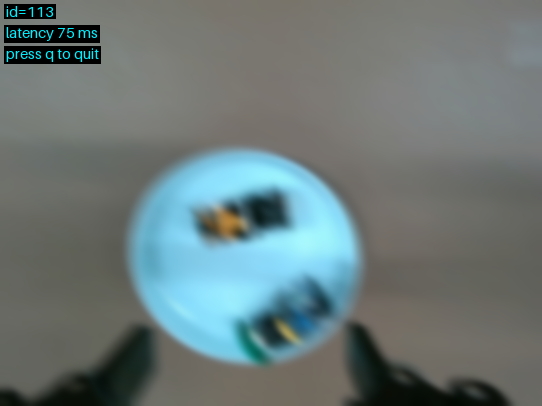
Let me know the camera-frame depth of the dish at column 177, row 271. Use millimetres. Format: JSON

{"value_mm": 290}

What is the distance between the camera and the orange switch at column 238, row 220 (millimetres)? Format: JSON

{"value_mm": 238}

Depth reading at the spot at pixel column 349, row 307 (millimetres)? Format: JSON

{"value_mm": 295}

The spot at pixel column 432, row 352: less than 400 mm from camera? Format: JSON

{"value": true}

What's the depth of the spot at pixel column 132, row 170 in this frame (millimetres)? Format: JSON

{"value_mm": 273}

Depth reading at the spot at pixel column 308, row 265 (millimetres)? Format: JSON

{"value_mm": 283}

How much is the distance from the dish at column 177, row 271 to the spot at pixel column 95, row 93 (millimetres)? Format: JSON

{"value_mm": 161}

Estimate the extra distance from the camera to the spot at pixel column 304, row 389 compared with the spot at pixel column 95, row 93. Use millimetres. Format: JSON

{"value_mm": 58}

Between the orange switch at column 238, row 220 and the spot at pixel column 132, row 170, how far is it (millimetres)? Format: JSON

{"value_mm": 107}

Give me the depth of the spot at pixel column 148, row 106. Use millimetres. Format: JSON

{"value_mm": 260}

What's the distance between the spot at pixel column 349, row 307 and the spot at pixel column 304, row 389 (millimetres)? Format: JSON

{"value_mm": 98}

